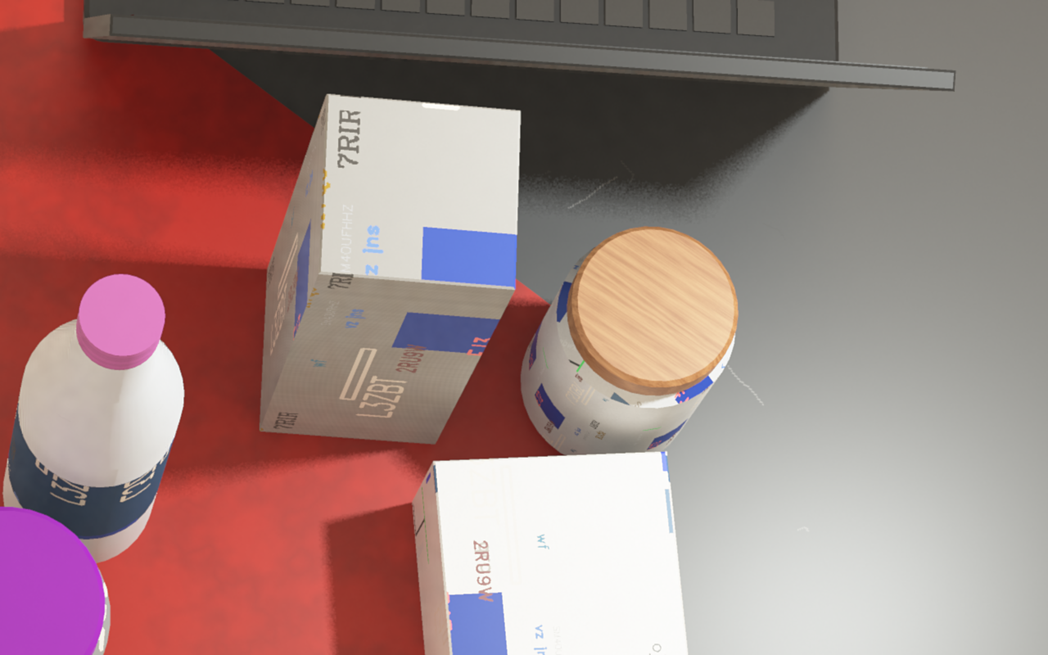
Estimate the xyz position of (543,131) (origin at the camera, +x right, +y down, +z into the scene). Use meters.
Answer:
(0.008, -0.082, 1.785)

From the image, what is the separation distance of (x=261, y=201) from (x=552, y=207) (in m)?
0.122

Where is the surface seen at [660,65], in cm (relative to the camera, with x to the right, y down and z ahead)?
(5.1, -9.8, 159.2)

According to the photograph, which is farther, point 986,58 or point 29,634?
point 986,58

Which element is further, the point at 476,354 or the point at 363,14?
the point at 363,14

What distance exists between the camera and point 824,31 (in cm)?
180.6

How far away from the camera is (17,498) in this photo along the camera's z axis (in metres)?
1.654

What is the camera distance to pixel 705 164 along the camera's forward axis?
70.56 inches

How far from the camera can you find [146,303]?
4.884 feet

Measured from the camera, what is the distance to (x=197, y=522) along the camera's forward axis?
1.707 m

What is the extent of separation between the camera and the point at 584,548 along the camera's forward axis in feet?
5.468

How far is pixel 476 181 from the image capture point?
61.19 inches

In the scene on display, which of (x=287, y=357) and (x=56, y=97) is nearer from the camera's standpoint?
(x=287, y=357)

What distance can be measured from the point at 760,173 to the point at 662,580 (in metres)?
0.213

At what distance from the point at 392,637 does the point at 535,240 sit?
182mm

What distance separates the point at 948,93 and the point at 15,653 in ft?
1.672

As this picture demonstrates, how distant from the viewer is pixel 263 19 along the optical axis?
5.792ft
